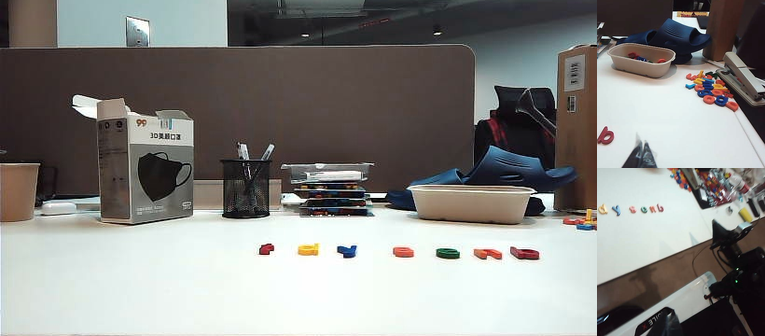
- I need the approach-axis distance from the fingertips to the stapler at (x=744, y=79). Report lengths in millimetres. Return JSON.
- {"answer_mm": 278}
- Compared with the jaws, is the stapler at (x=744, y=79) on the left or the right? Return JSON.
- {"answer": "right"}
